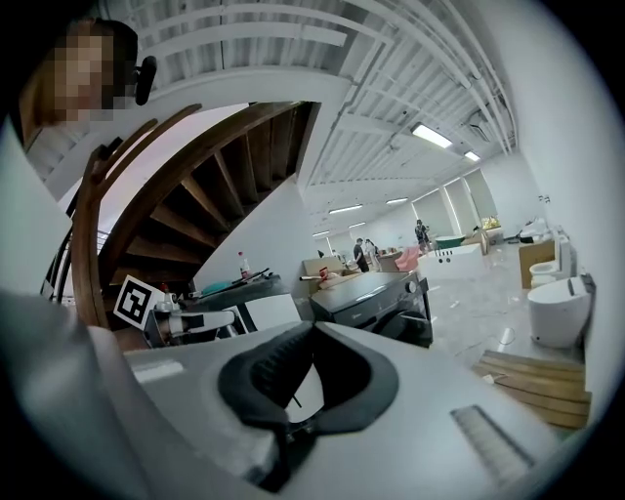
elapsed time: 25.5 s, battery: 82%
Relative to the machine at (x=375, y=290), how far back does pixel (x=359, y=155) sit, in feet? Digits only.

5.3

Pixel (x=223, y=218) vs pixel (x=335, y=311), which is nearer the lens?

pixel (x=335, y=311)

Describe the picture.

A fisheye view over a gripper shows a bright white room with a dark staircase on the left, white toilets on the right, people in the background, and a person with a pixelated face at the upper left.

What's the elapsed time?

25.5 s

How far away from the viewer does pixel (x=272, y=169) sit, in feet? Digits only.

6.0

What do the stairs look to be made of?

The stairs look to be made of dark brown wood.

